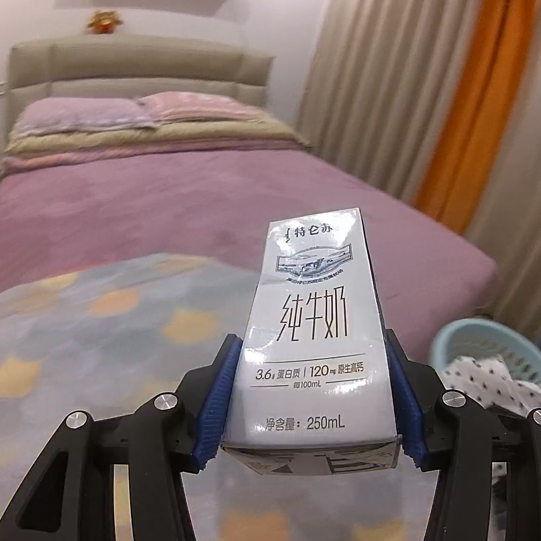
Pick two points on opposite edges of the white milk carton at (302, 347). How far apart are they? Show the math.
True size ~ 5.2 cm
Edges: (241, 356), (383, 336)
Apparent size = sqrt((383 - 241)**2 + (356 - 336)**2) = 143 px
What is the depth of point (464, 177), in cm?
170.5
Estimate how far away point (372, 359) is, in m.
0.10
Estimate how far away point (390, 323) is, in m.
0.70
